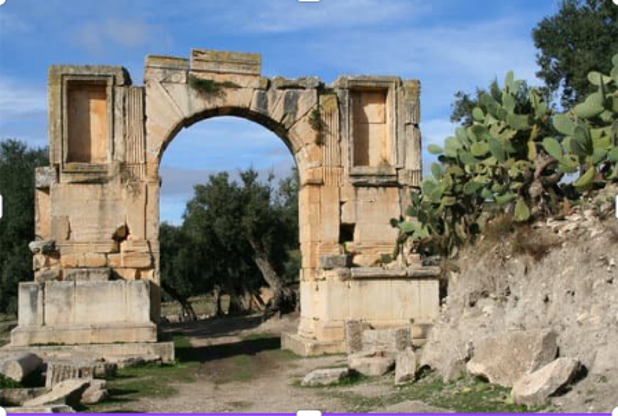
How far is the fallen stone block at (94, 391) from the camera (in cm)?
1003.9
